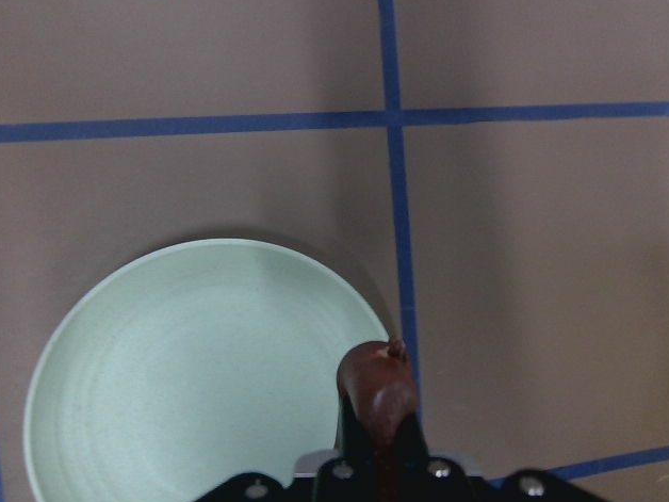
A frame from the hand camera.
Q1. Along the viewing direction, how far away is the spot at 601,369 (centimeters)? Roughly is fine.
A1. Depth: 33 cm.

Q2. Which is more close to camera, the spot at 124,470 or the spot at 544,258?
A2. That's the spot at 124,470.

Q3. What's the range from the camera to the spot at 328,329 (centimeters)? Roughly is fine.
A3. Close to 29 cm.

